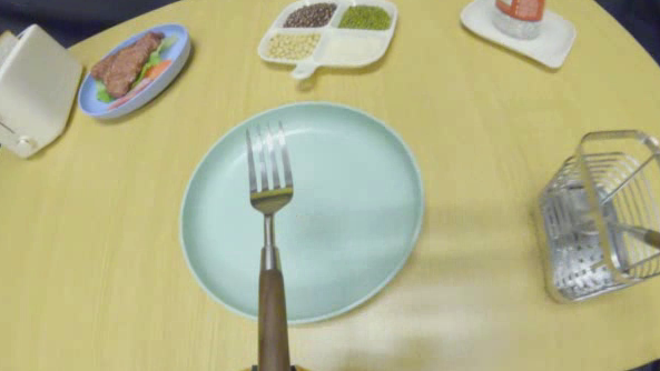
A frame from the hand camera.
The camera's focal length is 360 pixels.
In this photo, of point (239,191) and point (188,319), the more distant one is point (239,191).
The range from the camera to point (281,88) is 392 millimeters.
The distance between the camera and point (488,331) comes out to 220 millimeters.
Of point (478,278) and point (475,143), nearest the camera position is point (478,278).
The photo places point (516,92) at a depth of 328 millimeters.
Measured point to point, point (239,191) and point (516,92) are 305 millimeters apart.
